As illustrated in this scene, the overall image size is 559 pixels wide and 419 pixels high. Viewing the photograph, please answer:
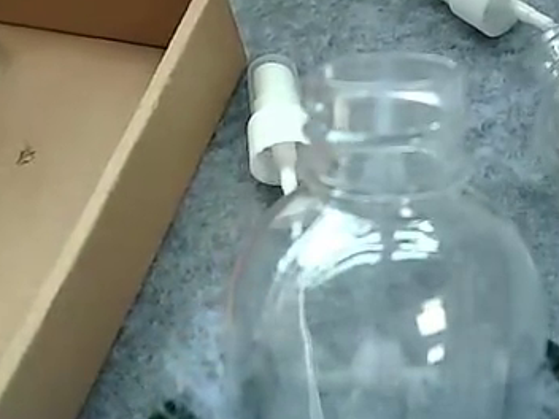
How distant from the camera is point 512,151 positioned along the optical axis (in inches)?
8.88

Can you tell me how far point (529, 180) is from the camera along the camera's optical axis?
8.65 inches

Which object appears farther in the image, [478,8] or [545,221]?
[478,8]

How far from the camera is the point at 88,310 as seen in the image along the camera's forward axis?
204mm

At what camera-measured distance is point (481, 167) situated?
22.5 cm

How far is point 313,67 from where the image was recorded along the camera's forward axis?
0.260 m

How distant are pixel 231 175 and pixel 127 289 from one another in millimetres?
53

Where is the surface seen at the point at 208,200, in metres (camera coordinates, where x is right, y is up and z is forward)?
(-0.024, 0.003, 0.243)

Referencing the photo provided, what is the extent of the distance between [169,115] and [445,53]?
99 millimetres

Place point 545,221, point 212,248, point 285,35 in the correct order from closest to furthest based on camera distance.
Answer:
point 545,221 < point 212,248 < point 285,35

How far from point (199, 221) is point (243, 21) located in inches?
3.39

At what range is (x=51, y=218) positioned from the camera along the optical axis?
252 mm

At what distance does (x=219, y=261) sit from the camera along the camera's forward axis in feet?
0.757

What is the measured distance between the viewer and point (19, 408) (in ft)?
0.607

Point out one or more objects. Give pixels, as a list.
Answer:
- clear plastic bottle (383,284)

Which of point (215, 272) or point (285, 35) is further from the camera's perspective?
point (285, 35)

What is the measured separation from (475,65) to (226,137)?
8.9 cm

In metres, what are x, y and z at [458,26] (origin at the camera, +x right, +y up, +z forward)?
(0.063, 0.064, 0.254)
